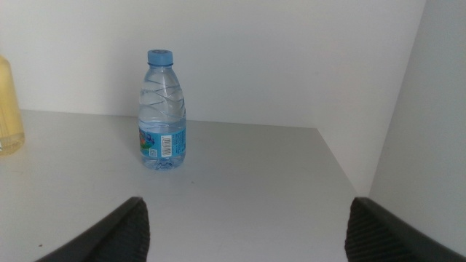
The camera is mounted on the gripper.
Ignoring sideways offset, the bottle at pixel (162,112) is ahead of the fingertips along the gripper's axis by 34.0 cm.
With respect to the gripper tips, the lateral displacement of the bottle at pixel (162,112) is 10.6 cm left.
